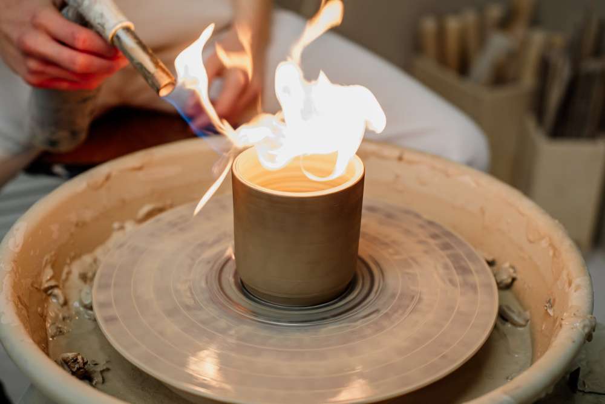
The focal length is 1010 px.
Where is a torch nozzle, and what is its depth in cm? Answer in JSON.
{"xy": [144, 61], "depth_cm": 75.3}
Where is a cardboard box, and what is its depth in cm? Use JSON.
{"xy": [483, 109], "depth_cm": 151.0}
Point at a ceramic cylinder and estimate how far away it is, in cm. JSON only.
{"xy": [296, 228], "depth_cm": 72.5}
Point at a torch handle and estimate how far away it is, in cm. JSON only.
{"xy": [61, 110], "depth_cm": 92.4}
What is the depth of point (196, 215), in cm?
87.6
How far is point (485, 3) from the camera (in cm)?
170.9
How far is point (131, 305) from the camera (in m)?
0.762
